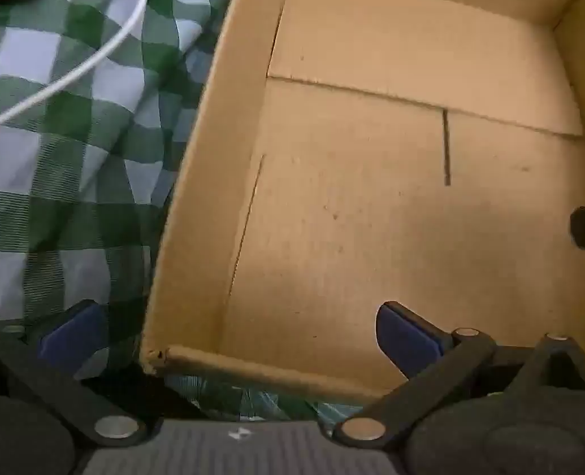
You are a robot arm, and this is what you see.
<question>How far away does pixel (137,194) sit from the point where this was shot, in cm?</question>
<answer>25.5 cm</answer>
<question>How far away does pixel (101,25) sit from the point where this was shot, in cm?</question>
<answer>20.1 cm</answer>
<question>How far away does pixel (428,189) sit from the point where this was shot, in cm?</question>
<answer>27.1 cm</answer>
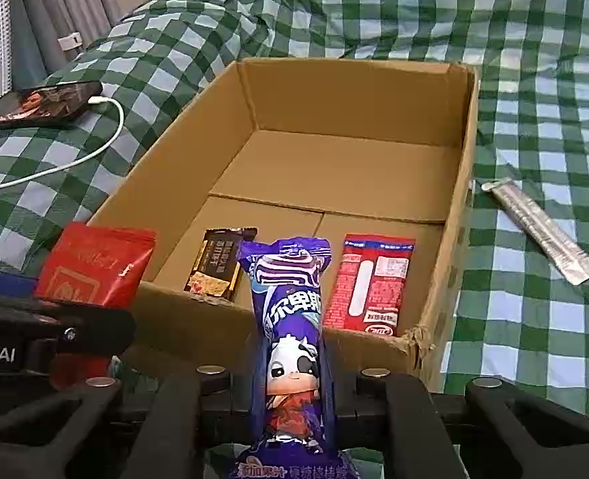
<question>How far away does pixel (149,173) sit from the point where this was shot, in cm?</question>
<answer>46.1 cm</answer>
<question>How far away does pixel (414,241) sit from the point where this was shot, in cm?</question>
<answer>45.1 cm</answer>
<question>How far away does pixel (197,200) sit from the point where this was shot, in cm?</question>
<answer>54.0 cm</answer>
